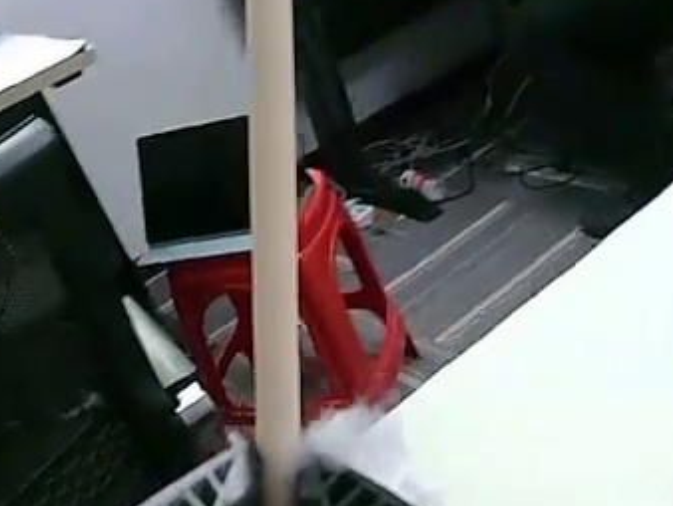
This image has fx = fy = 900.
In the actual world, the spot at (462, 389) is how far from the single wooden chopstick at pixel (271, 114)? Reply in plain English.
That's roughly 0.37 meters.
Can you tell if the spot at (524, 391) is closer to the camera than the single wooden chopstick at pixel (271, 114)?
no
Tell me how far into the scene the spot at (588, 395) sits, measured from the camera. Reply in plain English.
It's 0.44 meters away.
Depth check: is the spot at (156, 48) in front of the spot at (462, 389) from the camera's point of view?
no
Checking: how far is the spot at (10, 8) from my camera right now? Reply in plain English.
About 2.07 meters from the camera.
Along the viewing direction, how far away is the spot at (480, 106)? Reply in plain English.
About 2.57 meters from the camera.
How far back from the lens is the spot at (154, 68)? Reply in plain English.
2.30 meters.
